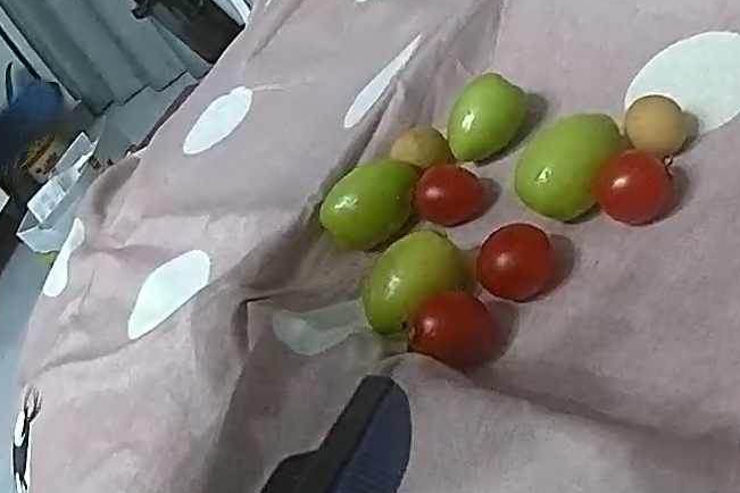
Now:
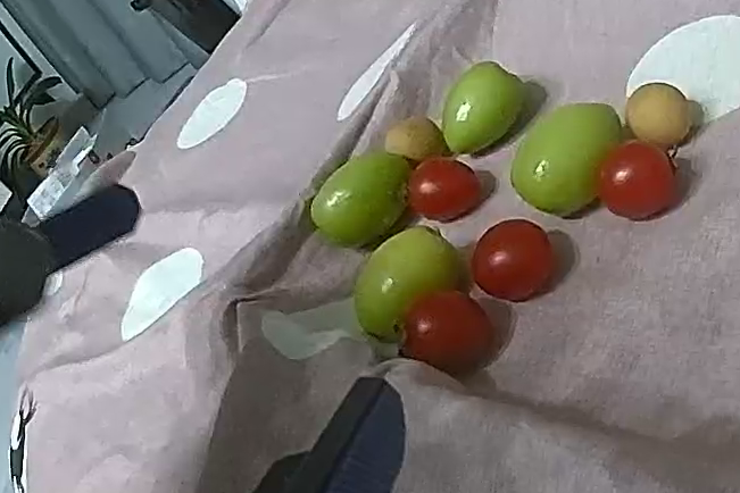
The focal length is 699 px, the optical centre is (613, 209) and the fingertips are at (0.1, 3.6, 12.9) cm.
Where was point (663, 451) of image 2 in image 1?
[658, 441]
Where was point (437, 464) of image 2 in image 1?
[442, 456]
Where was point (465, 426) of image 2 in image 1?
[469, 420]
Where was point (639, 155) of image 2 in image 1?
[637, 163]
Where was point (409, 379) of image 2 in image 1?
[416, 375]
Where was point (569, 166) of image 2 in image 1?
[570, 173]
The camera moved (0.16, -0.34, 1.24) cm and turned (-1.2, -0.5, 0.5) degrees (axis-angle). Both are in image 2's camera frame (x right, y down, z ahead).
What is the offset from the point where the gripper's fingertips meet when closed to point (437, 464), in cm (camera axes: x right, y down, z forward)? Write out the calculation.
Same point in image 1: (442, 456)
Lens distortion: too large to triangulate
Estimated depth ≈ 19.1 cm
Right of the camera ≈ -5.2 cm
Down from the camera ≈ 7.5 cm
Offset = (right, down, depth) - fingertips = (-5.2, 7.5, 19.1) - (0.1, 3.6, 12.9) = (-5.3, 3.9, 6.2) cm
Would closing now pinch that exact spot? no
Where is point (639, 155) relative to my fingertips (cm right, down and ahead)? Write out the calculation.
Same point in image 1: (637, 163)
Lens distortion: small
With the camera's turn undone = (637, 163) rotated by (1.2, 0.5, -0.5) degrees = (643, 148)
Parallax in y = 148 - 155 = -7 px, too small to triangulate
Estimated depth ≈ 25.0 cm
Right of the camera = (x - centre x) * depth / focal length = (639 - 613) * 25.0 / 699 = 0.9 cm
Down from the camera = (y - centre y) * depth / focal length = (155 - 209) * 25.0 / 699 = -1.9 cm
Offset = (right, down, depth) - fingertips = (0.9, -1.9, 25.0) - (0.1, 3.6, 12.9) = (0.8, -5.5, 12.1) cm
Would closing now pinch that exact spot? no
